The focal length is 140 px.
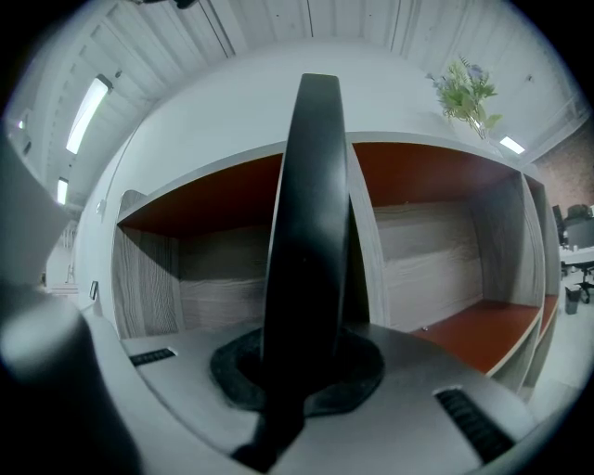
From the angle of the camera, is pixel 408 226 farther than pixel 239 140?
No

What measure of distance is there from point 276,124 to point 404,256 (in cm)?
35.6

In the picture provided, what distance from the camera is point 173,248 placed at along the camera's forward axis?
22.3 cm

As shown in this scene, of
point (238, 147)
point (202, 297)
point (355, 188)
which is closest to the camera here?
point (355, 188)

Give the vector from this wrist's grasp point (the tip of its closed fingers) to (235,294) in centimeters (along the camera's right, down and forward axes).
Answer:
(-9.4, 3.6, 10.0)

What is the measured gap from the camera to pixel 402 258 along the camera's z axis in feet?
0.598

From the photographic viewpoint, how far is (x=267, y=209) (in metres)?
0.165

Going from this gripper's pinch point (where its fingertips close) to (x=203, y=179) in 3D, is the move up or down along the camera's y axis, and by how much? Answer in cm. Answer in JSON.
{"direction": "up", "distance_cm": 10.0}

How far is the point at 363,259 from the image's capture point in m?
0.068

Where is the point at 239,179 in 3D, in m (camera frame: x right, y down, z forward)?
(-0.047, -0.048, 0.103)

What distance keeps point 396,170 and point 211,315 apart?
329 mm

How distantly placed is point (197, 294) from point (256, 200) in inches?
8.43

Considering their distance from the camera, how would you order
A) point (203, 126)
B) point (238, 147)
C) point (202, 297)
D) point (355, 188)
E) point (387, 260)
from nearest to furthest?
point (355, 188) → point (387, 260) → point (202, 297) → point (238, 147) → point (203, 126)

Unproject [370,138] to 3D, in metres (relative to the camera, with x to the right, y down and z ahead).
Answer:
(0.049, -0.068, 0.077)

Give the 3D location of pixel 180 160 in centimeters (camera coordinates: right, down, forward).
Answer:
(-33.0, -22.0, 29.5)

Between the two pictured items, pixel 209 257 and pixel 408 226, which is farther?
pixel 209 257

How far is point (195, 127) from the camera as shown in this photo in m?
0.320

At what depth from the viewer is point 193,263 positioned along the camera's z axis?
22.7 centimetres

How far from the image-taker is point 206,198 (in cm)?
12.2

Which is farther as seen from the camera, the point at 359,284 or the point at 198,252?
the point at 198,252

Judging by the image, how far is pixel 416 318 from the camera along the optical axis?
163 millimetres

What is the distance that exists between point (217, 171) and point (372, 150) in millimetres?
114

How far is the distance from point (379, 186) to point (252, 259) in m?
0.199

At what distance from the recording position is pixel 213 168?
90 millimetres

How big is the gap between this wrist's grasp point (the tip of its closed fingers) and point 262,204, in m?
0.107

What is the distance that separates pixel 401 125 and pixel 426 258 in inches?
11.40

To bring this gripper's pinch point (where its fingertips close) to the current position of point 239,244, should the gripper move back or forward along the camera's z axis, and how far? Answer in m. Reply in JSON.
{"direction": "forward", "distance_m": 0.113}
